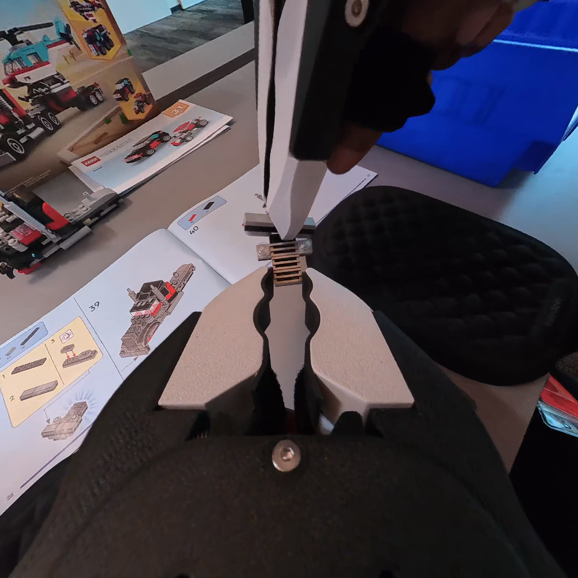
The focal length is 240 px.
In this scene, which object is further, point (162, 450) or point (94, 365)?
point (94, 365)

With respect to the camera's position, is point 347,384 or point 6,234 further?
point 6,234

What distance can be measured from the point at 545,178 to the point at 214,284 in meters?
0.328

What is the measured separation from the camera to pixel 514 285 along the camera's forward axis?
0.531 ft

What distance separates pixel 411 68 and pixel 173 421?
0.118m

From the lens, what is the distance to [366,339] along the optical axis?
8.2 centimetres

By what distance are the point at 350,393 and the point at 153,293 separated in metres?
0.204

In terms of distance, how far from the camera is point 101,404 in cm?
17.1

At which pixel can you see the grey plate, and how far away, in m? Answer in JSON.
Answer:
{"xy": [259, 220], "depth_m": 0.132}

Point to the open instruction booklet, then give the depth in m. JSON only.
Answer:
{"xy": [125, 312], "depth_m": 0.208}

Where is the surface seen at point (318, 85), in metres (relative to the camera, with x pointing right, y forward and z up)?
(0.008, 0.064, 0.054)

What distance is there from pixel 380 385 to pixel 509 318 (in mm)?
141

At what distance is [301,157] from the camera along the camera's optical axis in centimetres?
8.3

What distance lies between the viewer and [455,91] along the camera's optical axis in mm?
197

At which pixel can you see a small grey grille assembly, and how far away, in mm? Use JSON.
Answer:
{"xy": [286, 262], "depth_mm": 139}

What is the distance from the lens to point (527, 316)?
0.496 feet

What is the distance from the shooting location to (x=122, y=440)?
0.056 metres

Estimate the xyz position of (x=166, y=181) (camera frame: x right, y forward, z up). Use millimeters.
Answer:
(-152, 300, 133)

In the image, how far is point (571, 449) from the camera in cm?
18.7

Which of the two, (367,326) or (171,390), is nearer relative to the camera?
(171,390)
